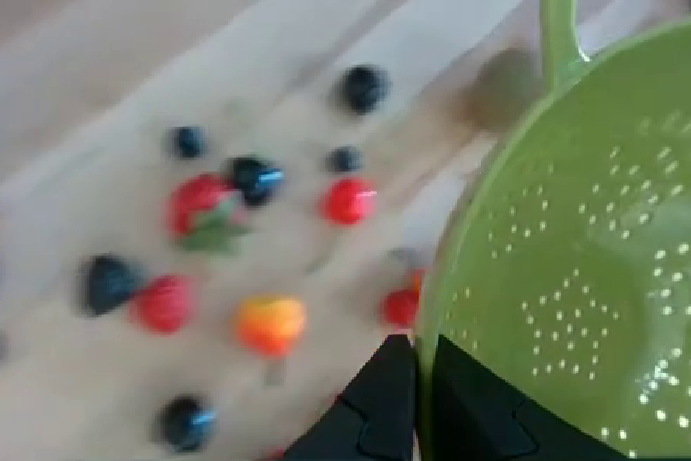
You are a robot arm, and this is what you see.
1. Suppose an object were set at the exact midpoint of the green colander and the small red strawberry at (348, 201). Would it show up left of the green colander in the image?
yes
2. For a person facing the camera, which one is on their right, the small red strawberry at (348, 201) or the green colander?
the small red strawberry
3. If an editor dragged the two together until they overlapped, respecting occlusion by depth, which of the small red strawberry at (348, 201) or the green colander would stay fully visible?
the green colander
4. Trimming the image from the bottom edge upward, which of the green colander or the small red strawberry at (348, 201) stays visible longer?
the small red strawberry
